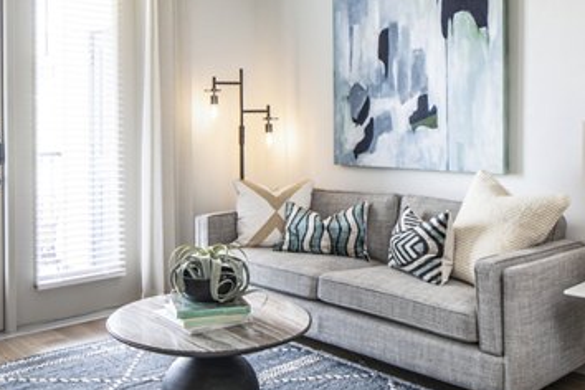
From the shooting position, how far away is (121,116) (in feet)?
13.8

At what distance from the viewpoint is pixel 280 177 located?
4.85 metres

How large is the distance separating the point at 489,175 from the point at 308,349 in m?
1.31

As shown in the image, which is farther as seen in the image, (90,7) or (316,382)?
(90,7)

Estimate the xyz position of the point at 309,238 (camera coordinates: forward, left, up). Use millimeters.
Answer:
(3823, -96, -247)

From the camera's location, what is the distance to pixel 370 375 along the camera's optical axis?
322 centimetres

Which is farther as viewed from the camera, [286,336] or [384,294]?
[384,294]

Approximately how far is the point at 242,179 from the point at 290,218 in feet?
2.51

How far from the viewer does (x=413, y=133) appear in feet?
12.8

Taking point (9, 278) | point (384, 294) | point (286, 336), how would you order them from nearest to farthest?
point (286, 336) < point (384, 294) < point (9, 278)

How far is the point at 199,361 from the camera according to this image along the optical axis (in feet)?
8.95

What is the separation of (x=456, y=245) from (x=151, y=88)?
213 cm

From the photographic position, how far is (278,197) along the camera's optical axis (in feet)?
13.5

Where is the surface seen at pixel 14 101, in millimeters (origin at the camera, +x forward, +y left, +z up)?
(3722, 1600, 536)

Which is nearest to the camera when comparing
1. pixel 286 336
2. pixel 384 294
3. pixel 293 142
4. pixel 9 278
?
pixel 286 336

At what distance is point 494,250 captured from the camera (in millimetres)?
3076

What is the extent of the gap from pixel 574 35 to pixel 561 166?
64cm

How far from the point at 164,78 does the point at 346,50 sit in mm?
1181

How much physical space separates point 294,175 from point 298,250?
99 cm

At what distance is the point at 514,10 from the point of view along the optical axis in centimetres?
346

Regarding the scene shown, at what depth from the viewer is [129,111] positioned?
4.27 meters

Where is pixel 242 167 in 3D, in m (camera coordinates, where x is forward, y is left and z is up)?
(4.64, 0.36, 0.19)

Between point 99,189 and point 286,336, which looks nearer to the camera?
point 286,336
